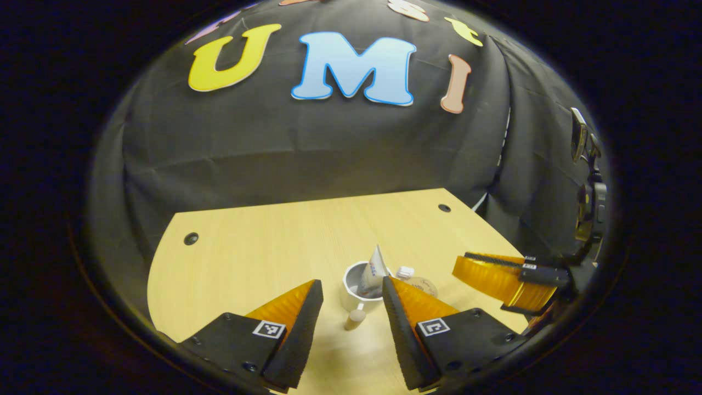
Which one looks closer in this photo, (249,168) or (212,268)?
(212,268)

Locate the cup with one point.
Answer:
(355, 286)

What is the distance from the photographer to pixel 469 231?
1.712 feet

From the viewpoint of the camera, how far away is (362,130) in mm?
545

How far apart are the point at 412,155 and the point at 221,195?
2.462 ft

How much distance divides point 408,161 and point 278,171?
49.3 centimetres

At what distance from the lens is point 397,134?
1.908 ft

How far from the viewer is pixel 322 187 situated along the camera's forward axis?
620 millimetres

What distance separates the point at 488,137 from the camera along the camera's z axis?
645 millimetres

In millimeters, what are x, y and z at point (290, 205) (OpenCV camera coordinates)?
(-211, 16, 590)

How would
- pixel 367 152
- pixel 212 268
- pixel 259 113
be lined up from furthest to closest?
pixel 367 152 > pixel 259 113 > pixel 212 268

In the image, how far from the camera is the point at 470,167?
0.728 meters

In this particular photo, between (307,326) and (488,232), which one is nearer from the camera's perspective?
(307,326)

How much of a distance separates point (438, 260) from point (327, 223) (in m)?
0.342

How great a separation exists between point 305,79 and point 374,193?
21.49 inches

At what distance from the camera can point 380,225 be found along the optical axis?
1.737 feet

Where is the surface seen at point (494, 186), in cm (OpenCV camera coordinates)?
(79.6, -9.2, 72.8)

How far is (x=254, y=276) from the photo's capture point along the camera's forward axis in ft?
1.008
